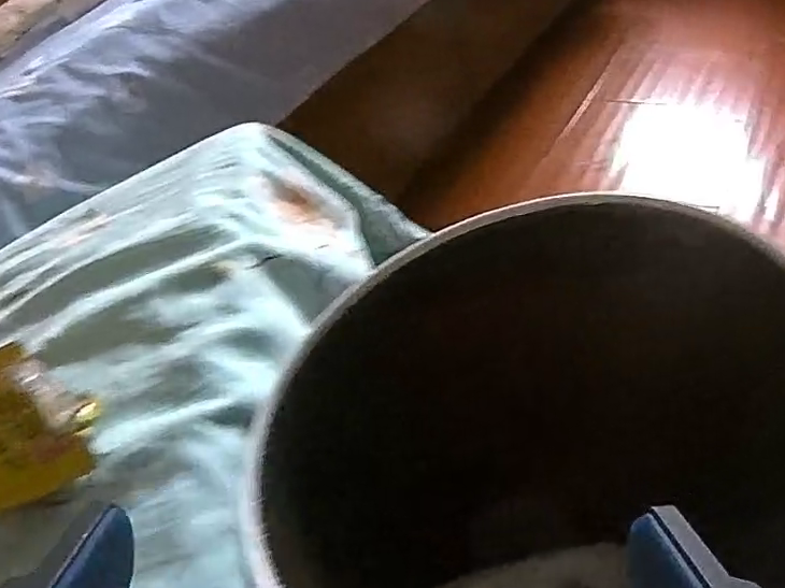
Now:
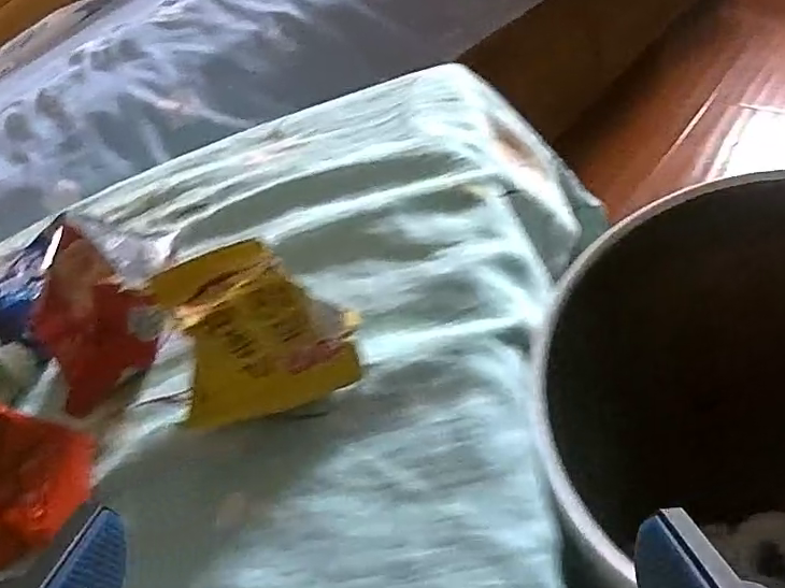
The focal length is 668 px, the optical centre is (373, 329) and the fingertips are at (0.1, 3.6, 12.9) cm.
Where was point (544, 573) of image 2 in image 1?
out of view
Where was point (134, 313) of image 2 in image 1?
out of view
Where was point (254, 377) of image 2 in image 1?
[15, 470]
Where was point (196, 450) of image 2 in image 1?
out of view
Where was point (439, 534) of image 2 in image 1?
out of view
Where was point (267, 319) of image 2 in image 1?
[8, 423]
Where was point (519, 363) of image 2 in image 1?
[236, 440]
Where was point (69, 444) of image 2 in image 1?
out of view
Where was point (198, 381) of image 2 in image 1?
out of view
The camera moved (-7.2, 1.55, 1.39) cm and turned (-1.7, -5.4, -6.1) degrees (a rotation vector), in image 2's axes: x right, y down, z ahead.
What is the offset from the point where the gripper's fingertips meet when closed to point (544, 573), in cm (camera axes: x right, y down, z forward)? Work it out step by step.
Same point in image 1: out of view, so can't triangulate
Estimated depth ~ 14.7 cm
Right of the camera ~ 4.1 cm
Down from the camera ~ 5.8 cm
From the fingertips = (right, down, depth) - fingertips = (4.1, 5.8, 14.7) - (0.1, 3.6, 12.9) = (4.0, 2.2, 1.8) cm
Would closing now pinch that exact spot? no
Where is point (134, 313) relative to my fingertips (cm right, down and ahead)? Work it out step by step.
Same point in image 1: out of view, so can't triangulate
Estimated depth ~ 23.7 cm
Right of the camera ~ -8.9 cm
Down from the camera ~ -0.6 cm
From the fingertips = (right, down, depth) - fingertips = (-8.9, -0.6, 23.7) - (0.1, 3.6, 12.9) = (-9.0, -4.2, 10.8) cm
Would closing now pinch that exact spot? no
